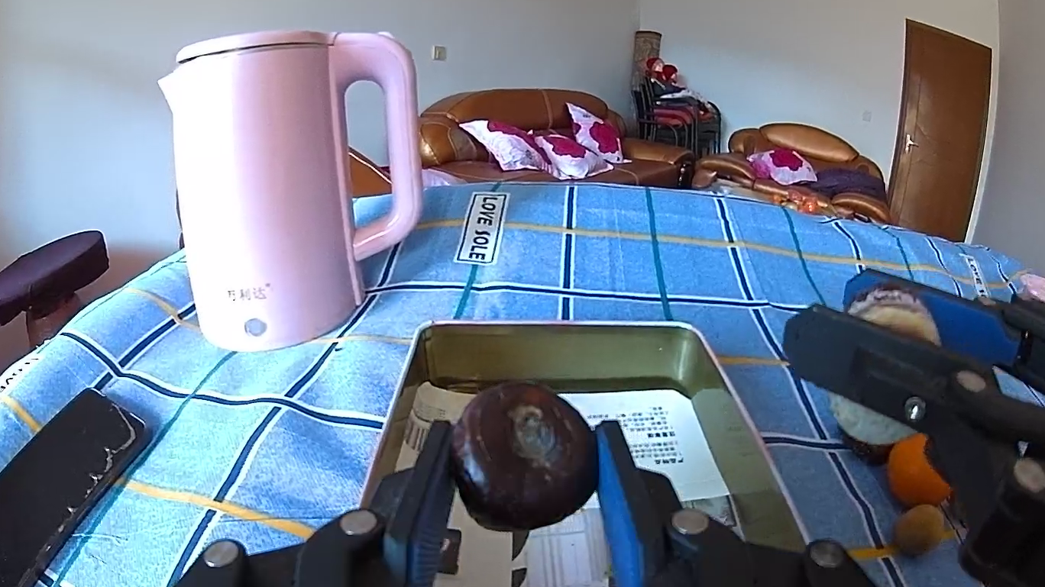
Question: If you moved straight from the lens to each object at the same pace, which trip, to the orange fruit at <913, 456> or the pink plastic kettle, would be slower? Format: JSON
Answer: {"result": "the pink plastic kettle"}

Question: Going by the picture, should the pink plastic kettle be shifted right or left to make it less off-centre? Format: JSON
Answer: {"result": "right"}

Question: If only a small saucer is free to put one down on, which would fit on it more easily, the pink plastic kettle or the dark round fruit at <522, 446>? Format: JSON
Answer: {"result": "the dark round fruit"}

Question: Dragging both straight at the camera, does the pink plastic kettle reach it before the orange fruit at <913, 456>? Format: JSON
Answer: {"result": "no"}

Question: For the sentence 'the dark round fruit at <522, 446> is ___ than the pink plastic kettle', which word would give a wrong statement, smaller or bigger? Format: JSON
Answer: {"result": "bigger"}

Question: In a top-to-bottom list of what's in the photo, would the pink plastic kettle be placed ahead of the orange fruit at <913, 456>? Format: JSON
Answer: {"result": "yes"}

